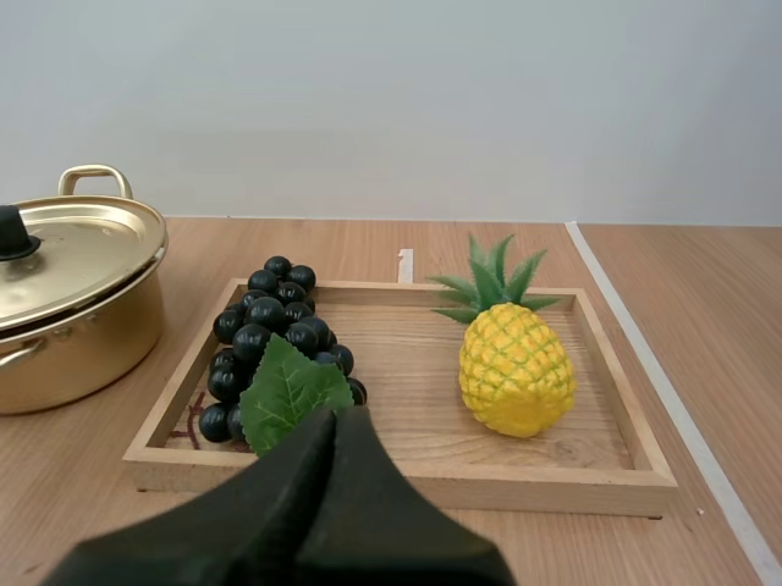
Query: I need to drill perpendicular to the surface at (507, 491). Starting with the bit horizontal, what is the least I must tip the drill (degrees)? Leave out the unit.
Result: 5
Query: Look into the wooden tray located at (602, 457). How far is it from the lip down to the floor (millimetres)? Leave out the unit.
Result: 16
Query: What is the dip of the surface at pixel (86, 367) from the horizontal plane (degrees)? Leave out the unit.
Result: 80
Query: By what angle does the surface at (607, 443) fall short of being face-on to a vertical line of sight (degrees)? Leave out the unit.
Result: 1
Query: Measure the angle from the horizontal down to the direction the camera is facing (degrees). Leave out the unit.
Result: 35
